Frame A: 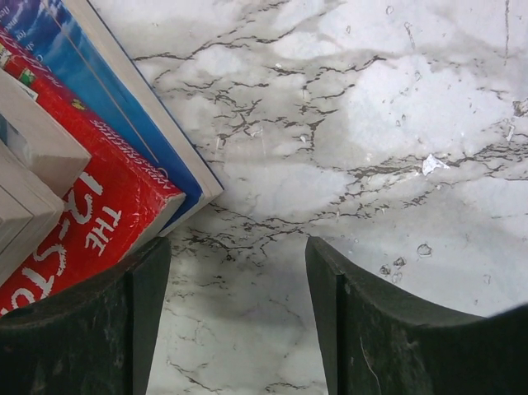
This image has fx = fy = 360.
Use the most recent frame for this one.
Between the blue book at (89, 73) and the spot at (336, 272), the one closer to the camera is the spot at (336, 272).
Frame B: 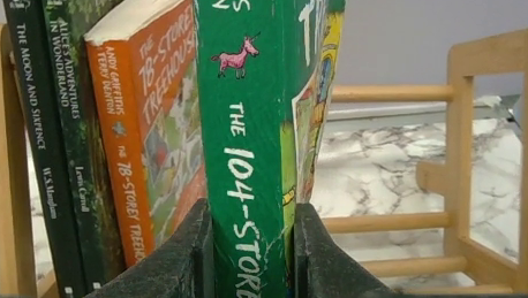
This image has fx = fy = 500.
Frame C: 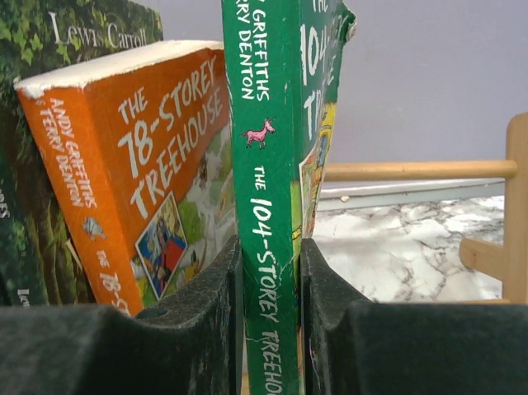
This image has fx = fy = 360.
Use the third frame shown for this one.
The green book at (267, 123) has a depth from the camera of 11 centimeters.
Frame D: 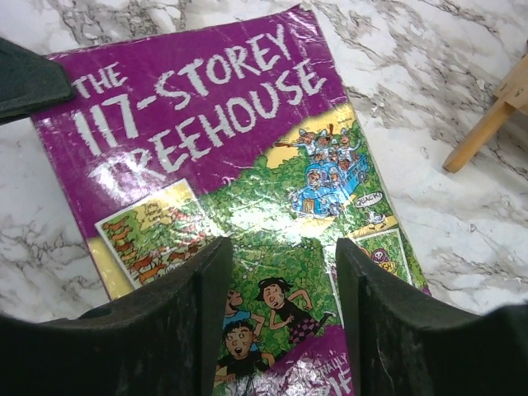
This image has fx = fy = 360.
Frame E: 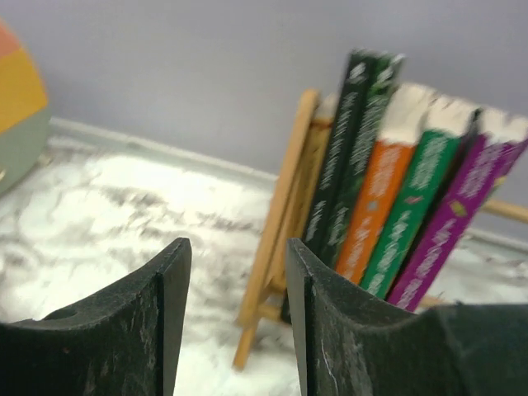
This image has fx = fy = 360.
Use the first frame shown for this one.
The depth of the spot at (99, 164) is 13 centimeters.
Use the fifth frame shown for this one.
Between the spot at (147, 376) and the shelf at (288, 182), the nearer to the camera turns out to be the spot at (147, 376).
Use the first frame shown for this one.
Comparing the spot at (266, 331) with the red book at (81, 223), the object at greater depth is the spot at (266, 331).
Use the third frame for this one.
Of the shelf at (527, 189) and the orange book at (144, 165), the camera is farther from the shelf.
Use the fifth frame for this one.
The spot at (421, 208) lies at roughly 26 centimeters from the camera.
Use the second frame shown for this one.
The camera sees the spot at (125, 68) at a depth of 27 centimeters.
